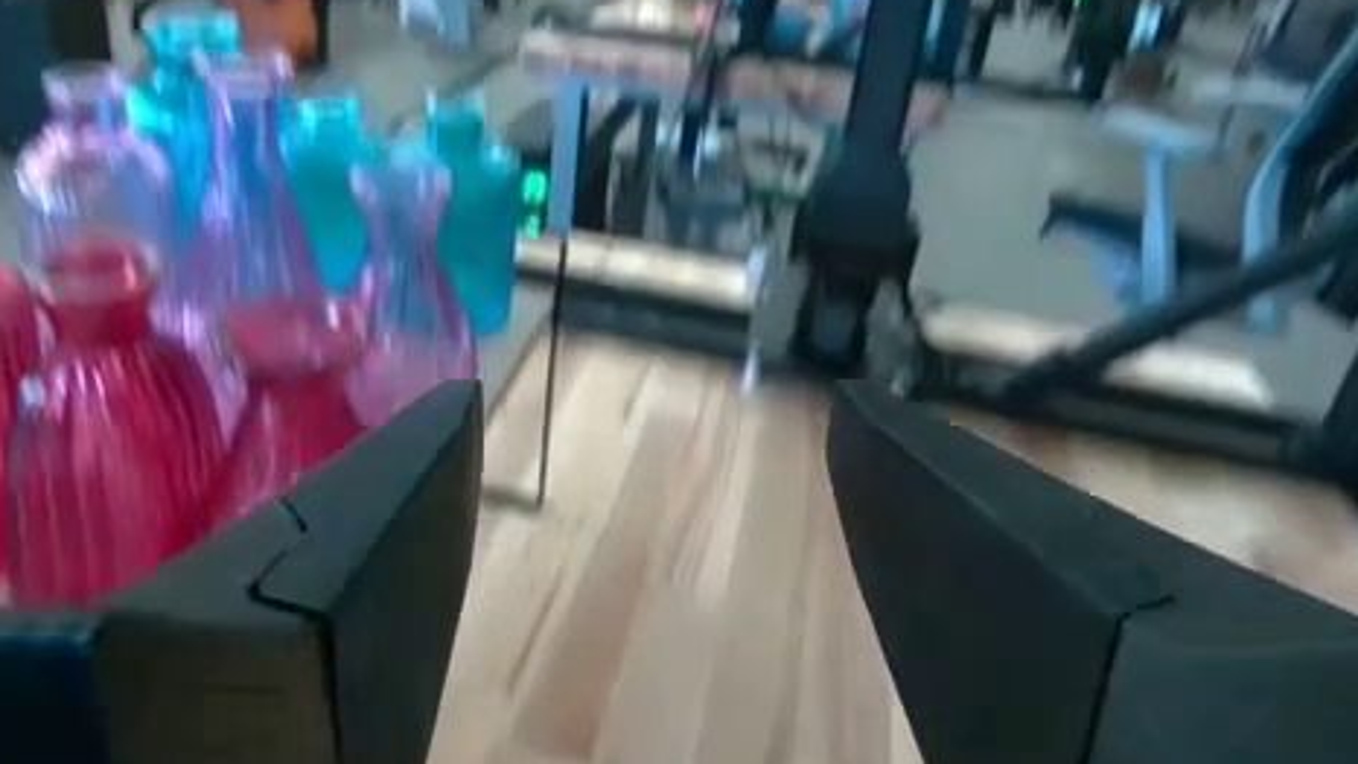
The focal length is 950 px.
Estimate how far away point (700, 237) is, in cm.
269.0
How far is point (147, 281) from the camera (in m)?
0.26
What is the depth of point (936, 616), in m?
0.08
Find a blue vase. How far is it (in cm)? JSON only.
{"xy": [482, 217], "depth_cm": 44.1}
